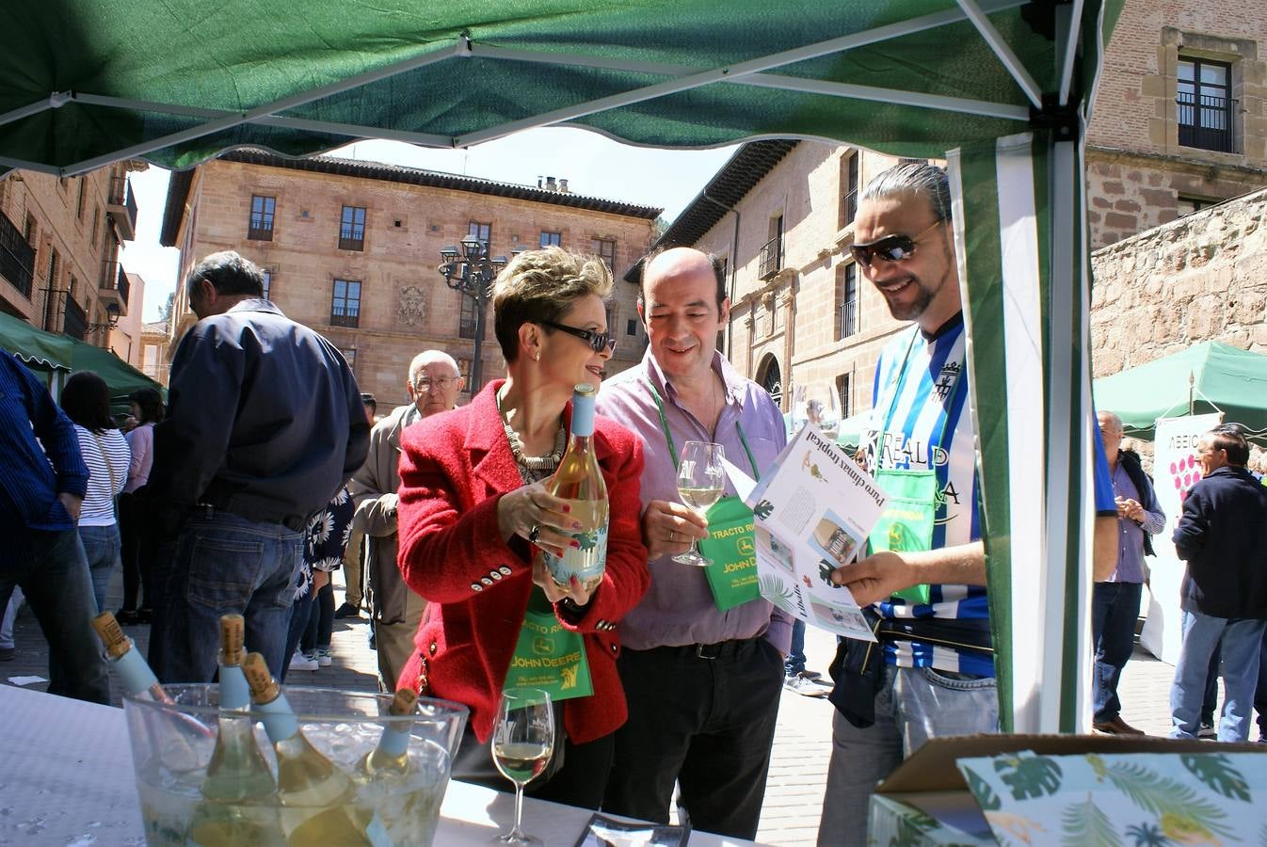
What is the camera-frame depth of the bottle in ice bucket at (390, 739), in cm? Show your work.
Edges: (414, 692), (373, 778)
Physical span across the view ≈ 10.8 cm
Apparent span = sqrt((414 - 373)^2 + (778 - 692)^2) = 95 px
Focal length ≈ 880 px
Distance = focal length * physical span / apparent span = 880 * 10.8 / 95 = 100.0 cm
